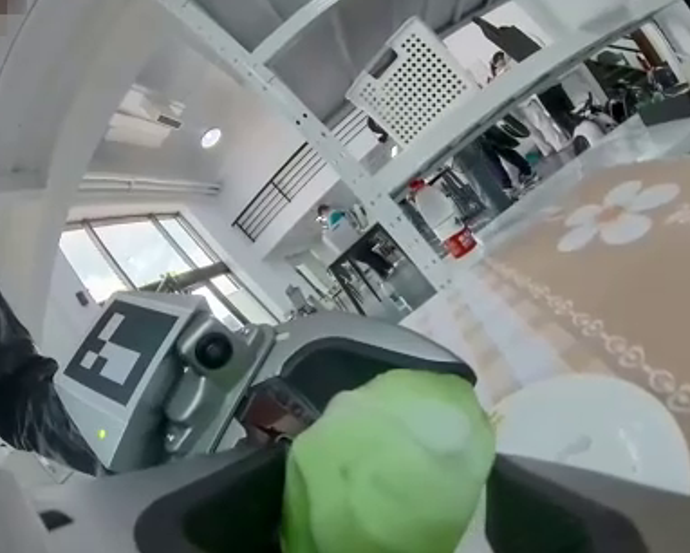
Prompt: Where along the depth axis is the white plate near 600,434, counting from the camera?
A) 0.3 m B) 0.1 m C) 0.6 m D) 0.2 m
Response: B

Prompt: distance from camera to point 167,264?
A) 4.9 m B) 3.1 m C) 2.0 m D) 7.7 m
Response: A

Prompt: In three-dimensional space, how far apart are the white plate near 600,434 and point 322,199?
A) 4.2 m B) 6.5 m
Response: B

